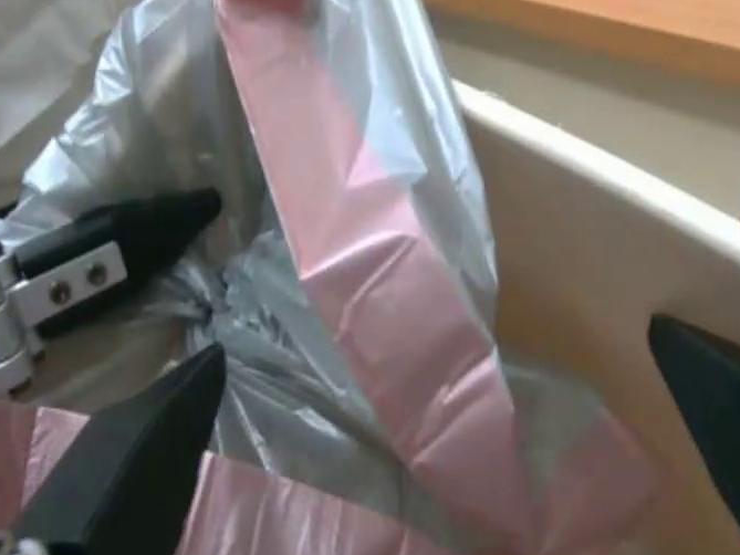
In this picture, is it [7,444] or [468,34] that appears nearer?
[7,444]

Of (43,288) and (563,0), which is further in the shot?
(563,0)

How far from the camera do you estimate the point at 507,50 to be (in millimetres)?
308

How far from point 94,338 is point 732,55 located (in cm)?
25.6

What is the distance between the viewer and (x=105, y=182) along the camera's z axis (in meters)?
0.167

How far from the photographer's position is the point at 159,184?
17.4 centimetres

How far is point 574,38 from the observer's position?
0.267 metres

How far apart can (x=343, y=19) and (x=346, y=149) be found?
3.0 cm

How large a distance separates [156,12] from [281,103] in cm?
6.2

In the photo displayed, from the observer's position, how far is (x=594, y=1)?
26.7cm

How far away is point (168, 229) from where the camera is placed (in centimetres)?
17.1

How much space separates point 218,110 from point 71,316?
63 mm

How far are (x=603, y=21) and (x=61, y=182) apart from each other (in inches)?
9.17

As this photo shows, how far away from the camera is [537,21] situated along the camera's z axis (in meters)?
0.279

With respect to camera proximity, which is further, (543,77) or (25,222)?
(543,77)

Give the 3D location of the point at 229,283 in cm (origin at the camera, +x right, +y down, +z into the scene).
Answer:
(-4.7, 0.2, 18.3)

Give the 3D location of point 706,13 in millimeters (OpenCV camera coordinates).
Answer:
(158, -93, 245)

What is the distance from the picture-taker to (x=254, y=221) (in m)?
0.186

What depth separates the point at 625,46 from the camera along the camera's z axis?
0.249 meters

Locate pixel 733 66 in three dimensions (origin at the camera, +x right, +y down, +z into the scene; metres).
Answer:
(0.154, -0.067, 0.220)

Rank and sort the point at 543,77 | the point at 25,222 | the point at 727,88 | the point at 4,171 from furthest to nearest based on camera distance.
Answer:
the point at 4,171 → the point at 543,77 → the point at 727,88 → the point at 25,222

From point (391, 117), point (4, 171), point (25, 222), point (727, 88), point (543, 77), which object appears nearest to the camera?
point (391, 117)

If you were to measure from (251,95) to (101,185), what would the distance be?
0.223 ft
